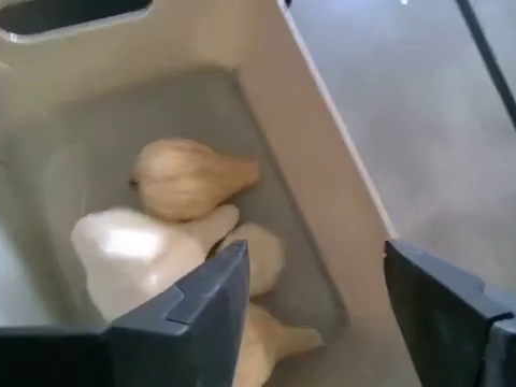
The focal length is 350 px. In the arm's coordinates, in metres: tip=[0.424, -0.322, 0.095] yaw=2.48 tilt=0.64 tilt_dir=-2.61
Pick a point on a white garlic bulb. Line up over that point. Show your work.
White garlic bulb: pixel (139, 252)
Spot straight below the gripper: (271, 262)
Offset right in the image ≈ -0.060 m
Offset up in the image ≈ 0.002 m
Image right, in the arm's axes = (cos(yaw), sin(yaw)) = (cos(2.48), sin(2.48)) = (-0.789, 0.614)
Image up, in the arm's axes = (-sin(yaw), cos(yaw)) = (-0.614, -0.789)
Move = offset right · image right + offset up · image up = -0.060 · (-0.789, 0.614) + 0.002 · (-0.614, -0.789) = (0.046, -0.038) m
Goal = tip + move = (0.424, -0.322) + (0.046, -0.038) = (0.470, -0.360) m
Length of the move = √(0.046² + (-0.038)²) = 0.060 m
Lined up before the move (within 0.02 m)? 0.060 ≥ 0.02, so no
